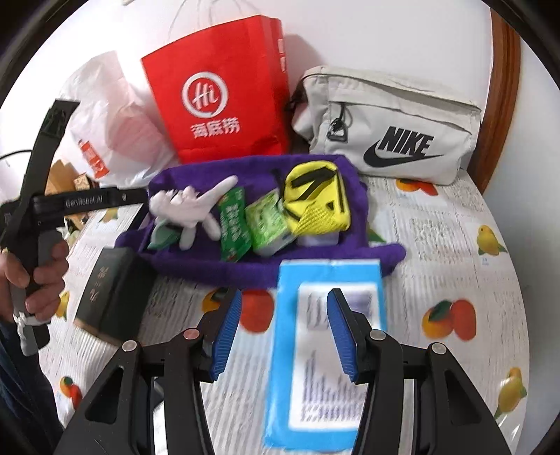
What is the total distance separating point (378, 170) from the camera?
31.9 cm

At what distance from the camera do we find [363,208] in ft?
0.844

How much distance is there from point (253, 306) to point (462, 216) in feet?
1.147

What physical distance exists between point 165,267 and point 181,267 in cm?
2.8

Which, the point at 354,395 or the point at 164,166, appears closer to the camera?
the point at 354,395

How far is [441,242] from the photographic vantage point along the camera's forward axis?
0.243 m

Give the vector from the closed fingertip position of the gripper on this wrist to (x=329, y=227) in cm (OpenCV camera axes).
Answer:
(4.2, -4.6, 7.4)

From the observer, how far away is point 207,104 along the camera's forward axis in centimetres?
29.0

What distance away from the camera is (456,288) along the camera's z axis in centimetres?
19.8

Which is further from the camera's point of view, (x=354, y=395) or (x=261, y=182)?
(x=261, y=182)

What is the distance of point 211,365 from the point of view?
6.4cm

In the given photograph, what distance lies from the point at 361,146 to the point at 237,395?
1.185 feet

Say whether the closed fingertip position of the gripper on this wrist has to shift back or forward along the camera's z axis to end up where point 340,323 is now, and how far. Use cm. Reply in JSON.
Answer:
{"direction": "back", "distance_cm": 3.9}

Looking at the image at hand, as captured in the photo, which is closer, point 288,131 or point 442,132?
point 442,132

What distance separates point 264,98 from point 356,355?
336mm

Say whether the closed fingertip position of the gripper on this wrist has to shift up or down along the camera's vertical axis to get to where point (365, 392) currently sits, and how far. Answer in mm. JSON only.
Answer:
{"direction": "down", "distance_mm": 69}

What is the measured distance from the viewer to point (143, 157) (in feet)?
1.132

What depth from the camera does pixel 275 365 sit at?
134 millimetres

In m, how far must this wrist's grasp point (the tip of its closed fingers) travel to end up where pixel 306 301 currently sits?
0.037

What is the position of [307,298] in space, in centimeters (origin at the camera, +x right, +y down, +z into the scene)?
(1.8, 4.7, 16.2)

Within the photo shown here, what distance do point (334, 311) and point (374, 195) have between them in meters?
0.261

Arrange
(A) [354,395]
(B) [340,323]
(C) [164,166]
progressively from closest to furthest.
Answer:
(B) [340,323] → (A) [354,395] → (C) [164,166]

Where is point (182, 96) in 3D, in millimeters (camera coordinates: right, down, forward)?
(-173, -241, 277)

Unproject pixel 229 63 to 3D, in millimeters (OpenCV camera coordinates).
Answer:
(-81, -258, 232)

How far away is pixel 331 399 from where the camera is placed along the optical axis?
11.3 centimetres

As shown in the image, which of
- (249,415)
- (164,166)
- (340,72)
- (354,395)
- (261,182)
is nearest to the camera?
(354,395)

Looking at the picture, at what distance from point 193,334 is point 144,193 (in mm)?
187
